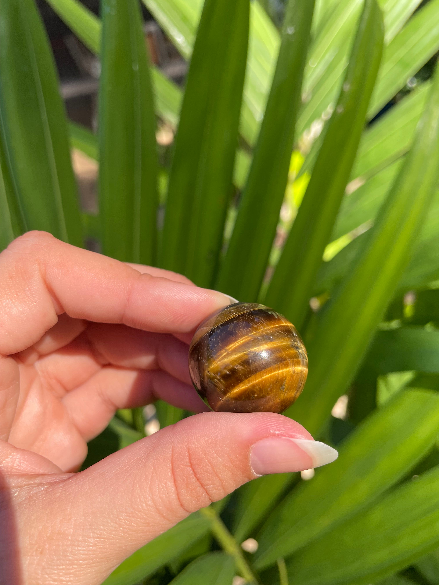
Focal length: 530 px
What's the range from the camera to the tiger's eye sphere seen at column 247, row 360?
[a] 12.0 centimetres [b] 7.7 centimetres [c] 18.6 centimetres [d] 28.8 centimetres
a
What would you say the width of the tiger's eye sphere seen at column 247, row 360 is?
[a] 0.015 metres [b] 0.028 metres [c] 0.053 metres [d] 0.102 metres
b
